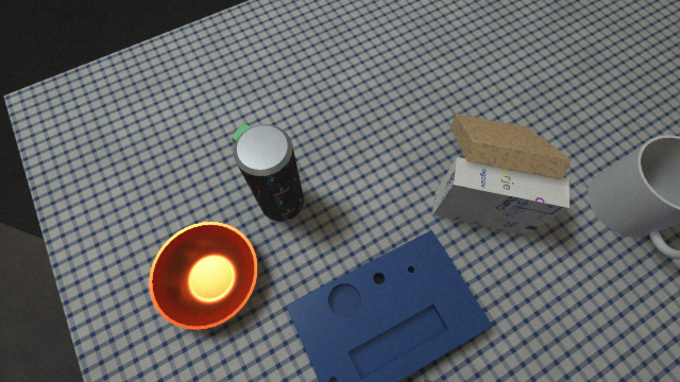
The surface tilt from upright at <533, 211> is 0°.
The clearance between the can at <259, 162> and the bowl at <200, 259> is 0.03m.
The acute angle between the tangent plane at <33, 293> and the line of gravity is 0°.
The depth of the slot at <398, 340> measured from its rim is 0.01m.
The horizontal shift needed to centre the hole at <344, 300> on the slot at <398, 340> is 0.07m.
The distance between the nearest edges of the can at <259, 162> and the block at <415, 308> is 0.09m.
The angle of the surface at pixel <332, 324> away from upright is 90°.
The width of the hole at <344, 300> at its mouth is 0.03m.
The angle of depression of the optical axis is 67°.
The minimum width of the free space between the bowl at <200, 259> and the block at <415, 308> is 0.04m.
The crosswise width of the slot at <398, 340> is 0.03m.
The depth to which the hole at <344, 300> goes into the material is 0.01m.
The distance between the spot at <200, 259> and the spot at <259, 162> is 0.17m.
